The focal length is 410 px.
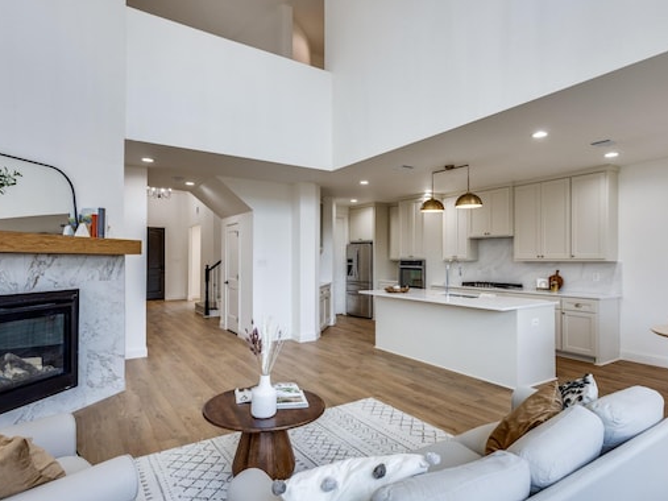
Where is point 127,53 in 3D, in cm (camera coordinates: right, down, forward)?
(-211, -201, 425)

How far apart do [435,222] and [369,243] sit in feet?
5.73

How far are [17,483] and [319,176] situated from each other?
513 centimetres

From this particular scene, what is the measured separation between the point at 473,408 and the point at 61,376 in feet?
11.9

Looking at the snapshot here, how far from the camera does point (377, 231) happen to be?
353 inches

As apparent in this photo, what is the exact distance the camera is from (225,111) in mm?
4822

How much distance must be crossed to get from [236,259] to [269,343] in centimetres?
493

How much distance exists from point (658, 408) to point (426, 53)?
3.58 meters

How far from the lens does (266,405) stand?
233cm

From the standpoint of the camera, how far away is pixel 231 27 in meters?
7.53

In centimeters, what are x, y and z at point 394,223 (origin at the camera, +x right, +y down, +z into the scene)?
(133, -59, 895)

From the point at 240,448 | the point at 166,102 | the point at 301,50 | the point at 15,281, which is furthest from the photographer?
the point at 301,50

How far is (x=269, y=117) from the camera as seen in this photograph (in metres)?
5.13

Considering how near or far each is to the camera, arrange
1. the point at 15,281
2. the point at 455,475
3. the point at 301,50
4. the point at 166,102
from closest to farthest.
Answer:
1. the point at 455,475
2. the point at 15,281
3. the point at 166,102
4. the point at 301,50

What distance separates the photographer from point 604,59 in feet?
8.96

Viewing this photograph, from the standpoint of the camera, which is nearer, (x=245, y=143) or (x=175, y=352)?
(x=245, y=143)

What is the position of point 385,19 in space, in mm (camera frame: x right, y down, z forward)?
(589, -2630, 4692)

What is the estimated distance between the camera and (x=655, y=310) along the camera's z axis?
5142mm

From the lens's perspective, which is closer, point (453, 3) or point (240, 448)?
point (240, 448)

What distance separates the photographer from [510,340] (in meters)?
4.22

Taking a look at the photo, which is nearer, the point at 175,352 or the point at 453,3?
the point at 453,3

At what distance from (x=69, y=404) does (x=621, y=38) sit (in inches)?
203

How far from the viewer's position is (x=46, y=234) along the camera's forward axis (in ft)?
11.7
